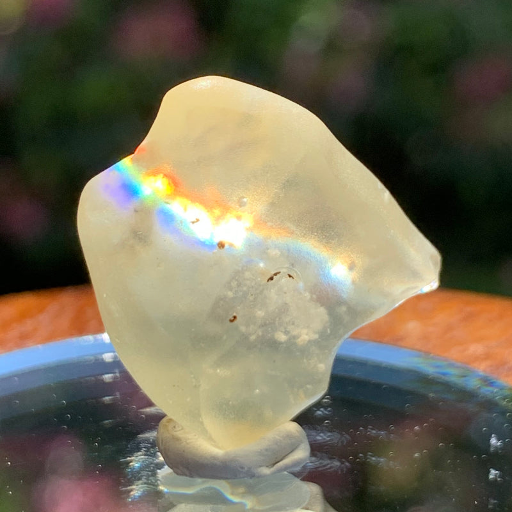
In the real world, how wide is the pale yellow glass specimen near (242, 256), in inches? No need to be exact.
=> 1 inch
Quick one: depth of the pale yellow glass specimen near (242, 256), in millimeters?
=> 87 millimeters
